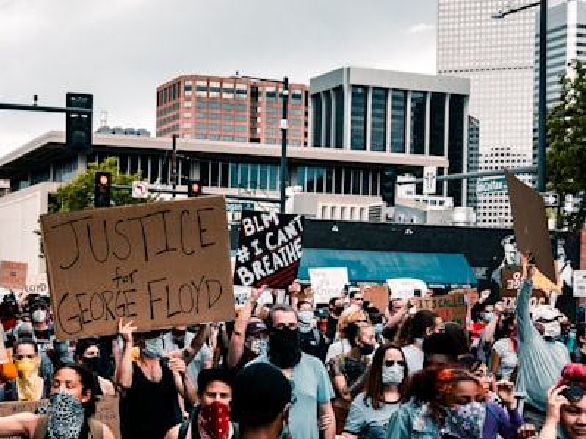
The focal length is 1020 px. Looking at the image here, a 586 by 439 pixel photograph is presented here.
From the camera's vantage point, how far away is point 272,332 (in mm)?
6981

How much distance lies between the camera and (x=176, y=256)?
6.57 meters

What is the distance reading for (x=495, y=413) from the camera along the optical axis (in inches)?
233

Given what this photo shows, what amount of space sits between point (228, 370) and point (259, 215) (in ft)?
17.2

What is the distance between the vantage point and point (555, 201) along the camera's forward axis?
27.9 meters

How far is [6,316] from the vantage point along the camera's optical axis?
14.0 metres

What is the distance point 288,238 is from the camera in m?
10.8

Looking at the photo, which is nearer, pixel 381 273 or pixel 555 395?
pixel 555 395

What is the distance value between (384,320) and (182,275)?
31.4 feet

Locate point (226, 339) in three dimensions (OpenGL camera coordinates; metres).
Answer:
(-0.55, -1.00, -8.36)

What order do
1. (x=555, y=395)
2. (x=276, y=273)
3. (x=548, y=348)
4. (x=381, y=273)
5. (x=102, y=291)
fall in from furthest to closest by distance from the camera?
1. (x=381, y=273)
2. (x=276, y=273)
3. (x=548, y=348)
4. (x=102, y=291)
5. (x=555, y=395)

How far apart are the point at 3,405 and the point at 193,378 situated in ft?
9.54

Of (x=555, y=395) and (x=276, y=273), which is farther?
(x=276, y=273)

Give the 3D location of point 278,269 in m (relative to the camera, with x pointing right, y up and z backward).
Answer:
(-0.16, -0.54, -10.87)

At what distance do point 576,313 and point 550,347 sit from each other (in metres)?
14.2

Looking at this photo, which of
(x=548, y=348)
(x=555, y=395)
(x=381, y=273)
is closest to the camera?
(x=555, y=395)

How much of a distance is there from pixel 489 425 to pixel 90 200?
211 ft

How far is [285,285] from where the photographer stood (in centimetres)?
1110

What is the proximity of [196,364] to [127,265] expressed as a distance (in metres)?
3.95

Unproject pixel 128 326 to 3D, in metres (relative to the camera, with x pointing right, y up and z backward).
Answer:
(-1.04, -0.68, -6.33)

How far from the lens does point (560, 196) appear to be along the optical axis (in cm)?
2674

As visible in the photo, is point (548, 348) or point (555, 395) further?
point (548, 348)

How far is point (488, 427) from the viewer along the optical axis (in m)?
5.25
